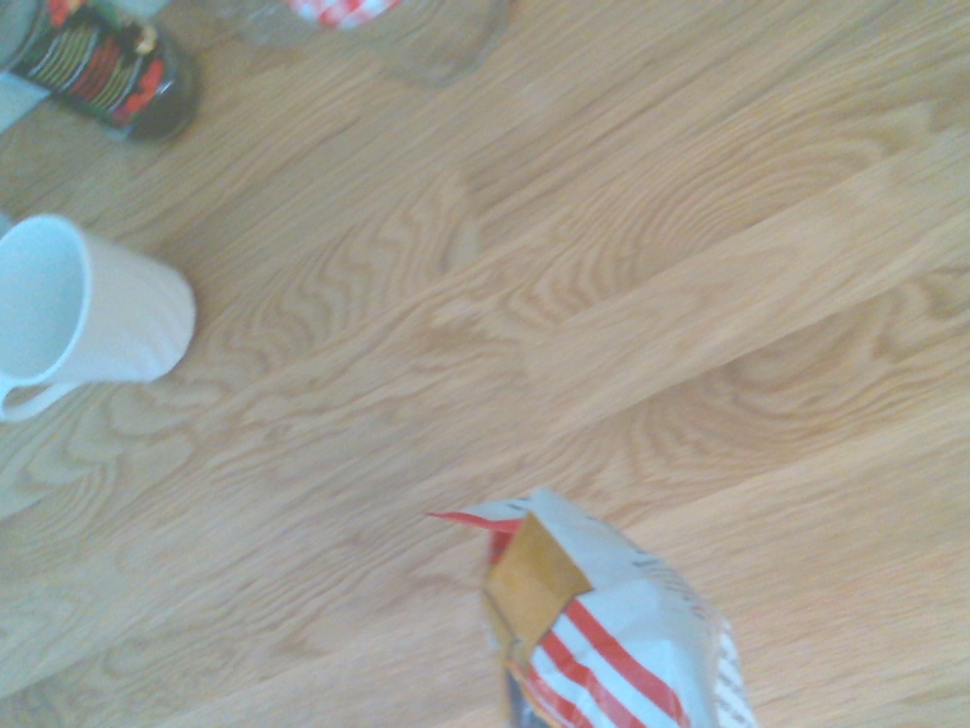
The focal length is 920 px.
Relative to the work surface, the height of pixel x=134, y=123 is 0.031m.
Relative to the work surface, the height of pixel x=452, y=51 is 0.019m.
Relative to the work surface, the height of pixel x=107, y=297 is 0.075m.
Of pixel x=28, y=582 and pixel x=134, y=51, pixel x=134, y=51 is higher.
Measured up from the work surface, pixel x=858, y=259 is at 0.000m.
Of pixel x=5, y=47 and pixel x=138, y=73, pixel x=138, y=73 is lower.
